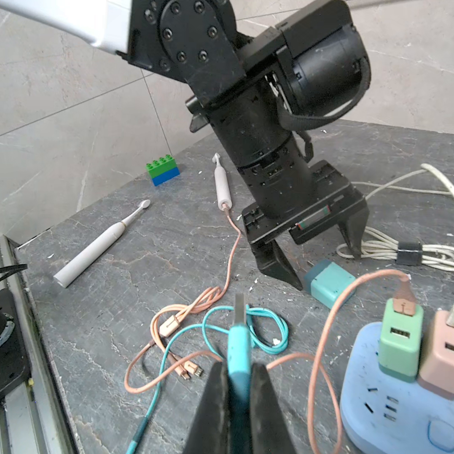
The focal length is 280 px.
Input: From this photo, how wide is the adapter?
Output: 41 mm
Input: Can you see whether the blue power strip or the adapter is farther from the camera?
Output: the adapter
